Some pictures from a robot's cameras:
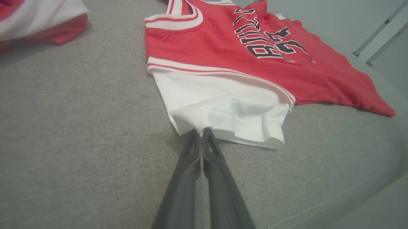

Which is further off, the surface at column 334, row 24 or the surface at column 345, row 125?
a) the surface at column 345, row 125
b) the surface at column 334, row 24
b)
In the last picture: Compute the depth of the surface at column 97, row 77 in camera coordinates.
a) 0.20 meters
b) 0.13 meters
b)
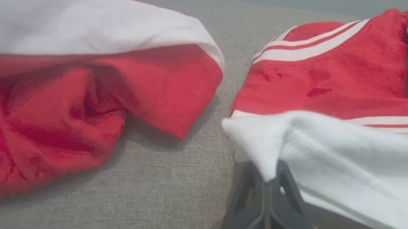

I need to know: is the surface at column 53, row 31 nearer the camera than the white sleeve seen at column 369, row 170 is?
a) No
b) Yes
a)
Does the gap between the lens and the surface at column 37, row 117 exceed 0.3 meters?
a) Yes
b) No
b)
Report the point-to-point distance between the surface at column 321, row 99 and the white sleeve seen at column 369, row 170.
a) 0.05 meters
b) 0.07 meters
b)
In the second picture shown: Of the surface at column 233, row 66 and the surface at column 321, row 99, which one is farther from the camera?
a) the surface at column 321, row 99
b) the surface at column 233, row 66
b)
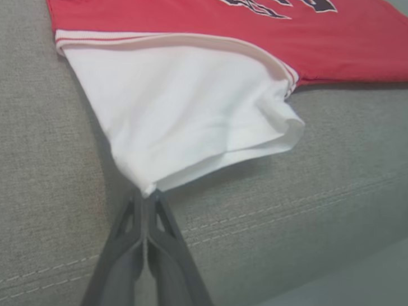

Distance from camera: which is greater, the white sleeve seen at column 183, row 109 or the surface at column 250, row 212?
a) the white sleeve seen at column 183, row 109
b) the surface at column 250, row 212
b)
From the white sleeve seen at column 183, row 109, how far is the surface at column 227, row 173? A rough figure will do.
0.05 meters
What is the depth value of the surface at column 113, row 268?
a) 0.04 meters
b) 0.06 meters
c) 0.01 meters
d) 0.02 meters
b)
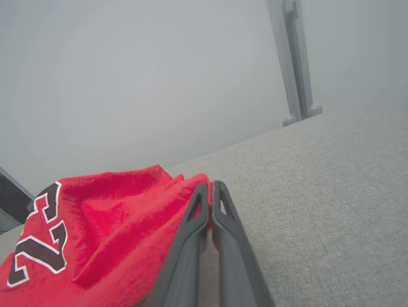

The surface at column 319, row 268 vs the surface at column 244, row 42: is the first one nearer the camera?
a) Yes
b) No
a)
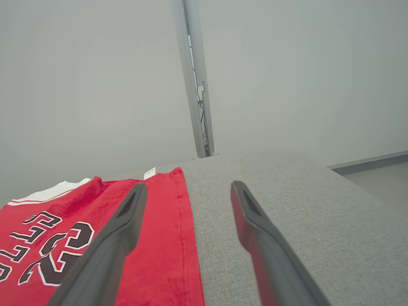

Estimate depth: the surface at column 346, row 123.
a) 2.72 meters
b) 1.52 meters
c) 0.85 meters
c)
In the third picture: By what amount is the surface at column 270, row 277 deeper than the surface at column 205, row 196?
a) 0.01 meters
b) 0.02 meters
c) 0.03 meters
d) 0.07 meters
c)
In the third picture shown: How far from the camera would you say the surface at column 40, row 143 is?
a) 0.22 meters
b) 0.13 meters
b)
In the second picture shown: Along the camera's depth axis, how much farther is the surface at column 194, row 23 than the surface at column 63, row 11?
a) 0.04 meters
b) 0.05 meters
a)
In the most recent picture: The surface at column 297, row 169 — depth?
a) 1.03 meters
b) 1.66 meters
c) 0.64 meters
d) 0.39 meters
d)
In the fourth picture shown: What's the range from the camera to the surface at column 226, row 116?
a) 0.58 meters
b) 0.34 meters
a)
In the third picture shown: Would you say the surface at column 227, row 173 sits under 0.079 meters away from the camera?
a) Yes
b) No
b)
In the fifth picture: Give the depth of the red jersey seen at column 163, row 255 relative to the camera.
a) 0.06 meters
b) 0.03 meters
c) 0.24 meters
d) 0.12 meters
c)
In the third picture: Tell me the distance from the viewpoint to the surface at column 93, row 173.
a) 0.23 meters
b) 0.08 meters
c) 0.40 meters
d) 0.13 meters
d)
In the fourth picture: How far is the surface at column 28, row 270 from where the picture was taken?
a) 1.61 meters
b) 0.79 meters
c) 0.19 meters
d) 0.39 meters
c)
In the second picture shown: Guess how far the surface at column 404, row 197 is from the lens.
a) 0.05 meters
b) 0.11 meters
b)
